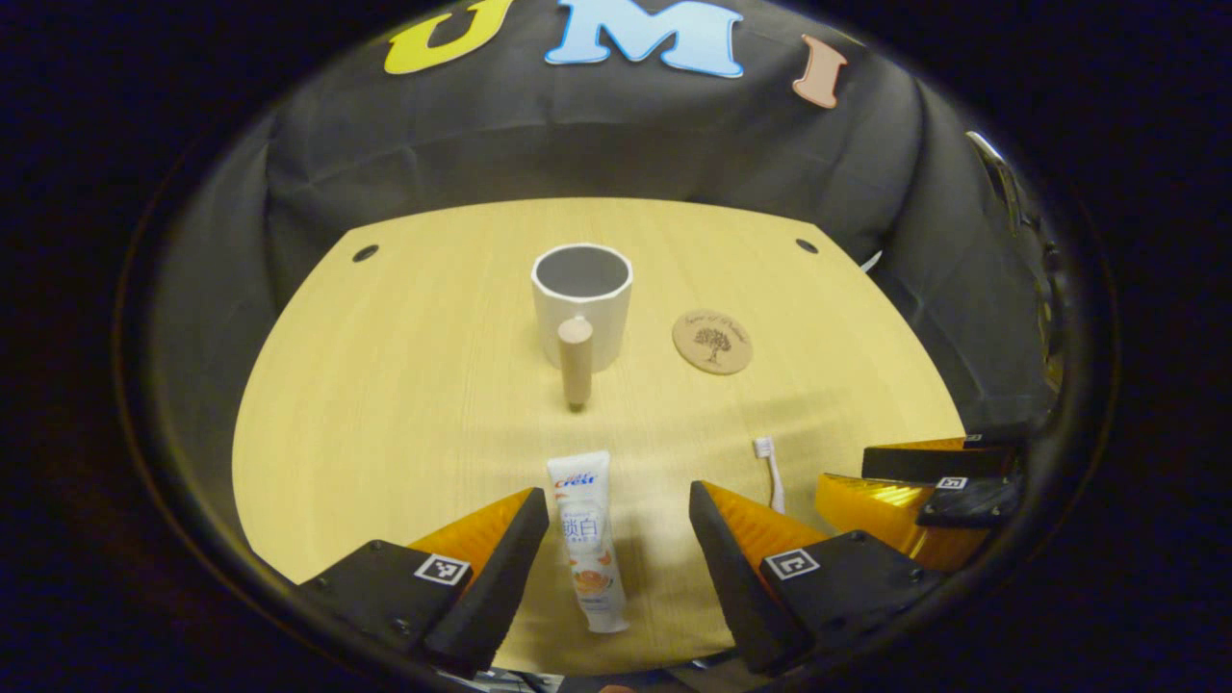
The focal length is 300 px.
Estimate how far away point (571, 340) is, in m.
0.171
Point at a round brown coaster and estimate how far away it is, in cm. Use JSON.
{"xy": [712, 340], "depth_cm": 30.4}
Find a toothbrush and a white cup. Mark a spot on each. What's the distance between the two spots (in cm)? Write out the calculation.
Toothbrush: pixel (763, 444), depth ≈ 22.2 cm
White cup: pixel (579, 272), depth ≈ 25.6 cm
Difference in the image plane ≈ 22.6 cm
Depth difference = 25.6 - 22.2 = 3.4 cm
Straight-line distance = √(difference in the image plane² + depth difference²) = √(22.6² + 3.4²) = 22.9 cm
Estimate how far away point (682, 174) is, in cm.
50.2
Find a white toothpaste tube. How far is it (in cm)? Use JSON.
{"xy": [571, 492], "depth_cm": 16.7}
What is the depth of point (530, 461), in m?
0.203
